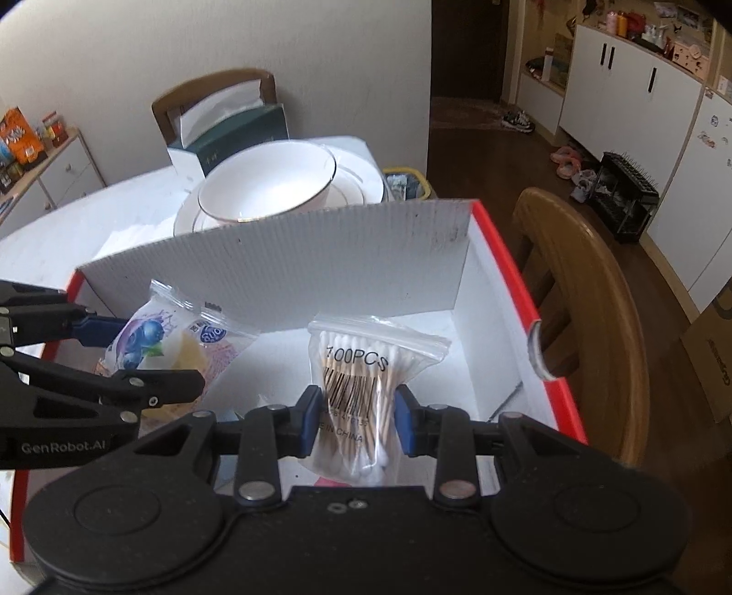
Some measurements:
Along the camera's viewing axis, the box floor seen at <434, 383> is 23.6 centimeters out.
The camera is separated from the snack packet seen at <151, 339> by 15.7 centimeters.
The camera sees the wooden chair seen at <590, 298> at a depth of 26.9 centimeters.
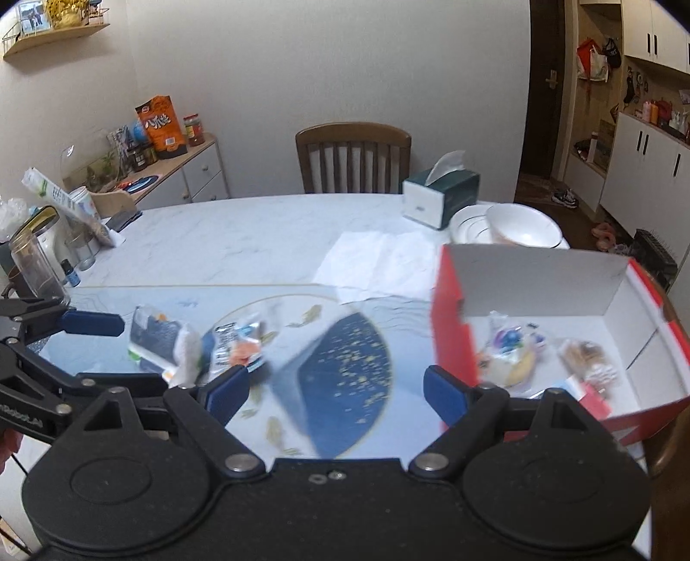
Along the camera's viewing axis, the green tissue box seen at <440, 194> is 50.1 centimeters out.
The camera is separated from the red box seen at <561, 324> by 36.1 centimeters.
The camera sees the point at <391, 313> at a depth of 40.8 centimeters.
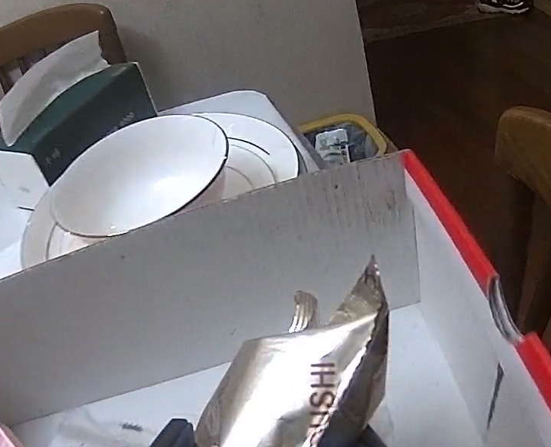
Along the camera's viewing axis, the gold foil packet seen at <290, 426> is 11.4 centimeters out.
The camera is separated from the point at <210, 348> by 31.4 centimeters.
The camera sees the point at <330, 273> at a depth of 29.7 centimeters.
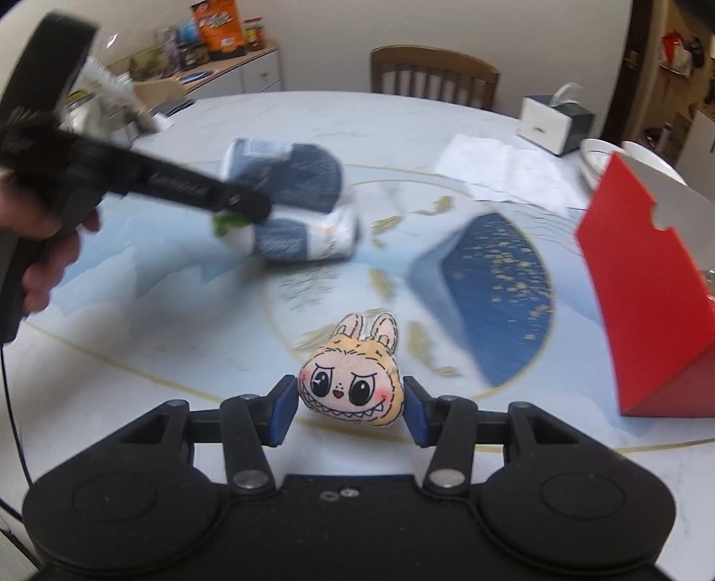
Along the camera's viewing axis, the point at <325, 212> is 25.4 centimeters out.
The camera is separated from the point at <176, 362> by 21.3 centimeters.
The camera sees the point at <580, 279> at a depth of 25.9 centimeters.
